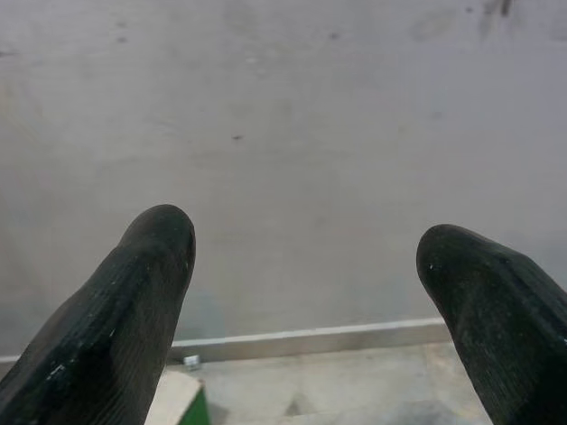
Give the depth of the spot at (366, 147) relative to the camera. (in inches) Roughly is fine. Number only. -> 30
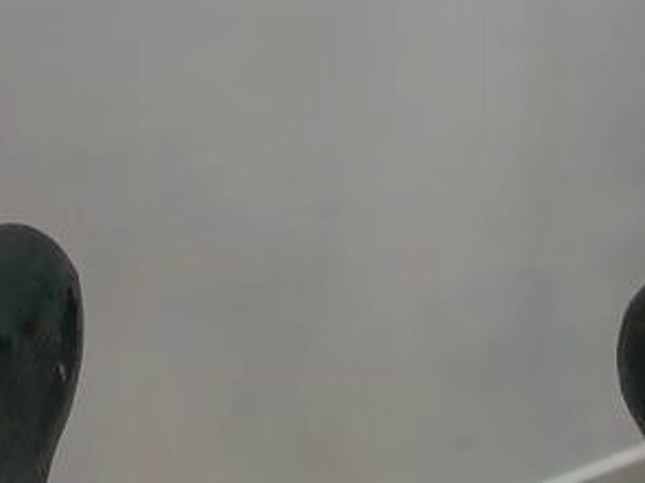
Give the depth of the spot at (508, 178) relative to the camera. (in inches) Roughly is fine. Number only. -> 32
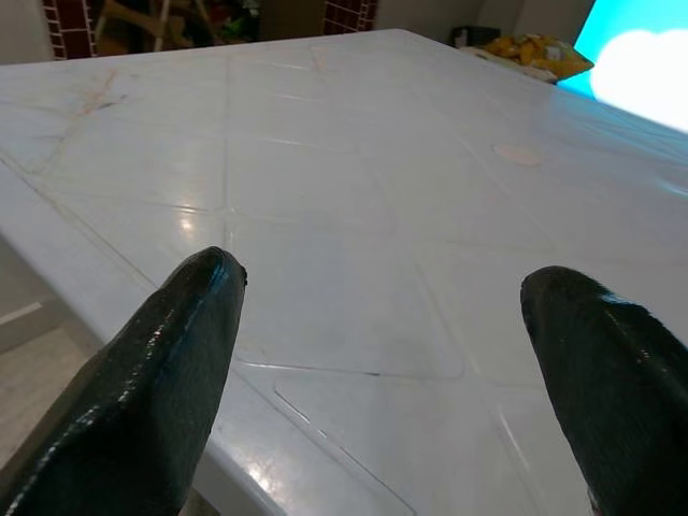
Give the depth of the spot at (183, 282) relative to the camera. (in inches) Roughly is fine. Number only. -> 3
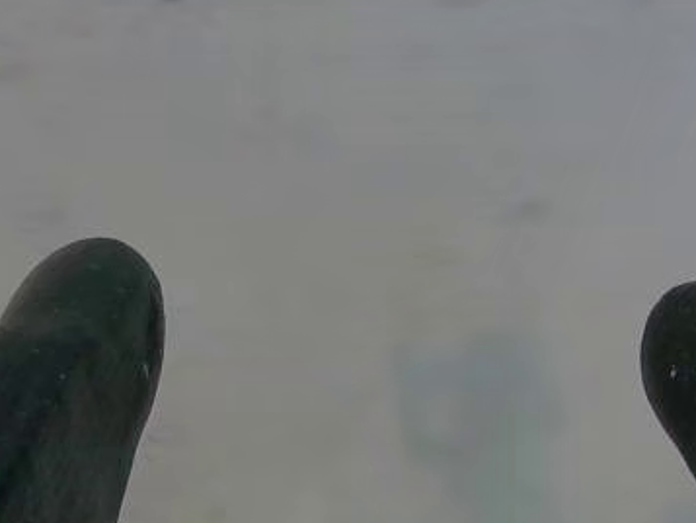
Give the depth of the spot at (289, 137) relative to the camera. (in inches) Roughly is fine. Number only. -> 18
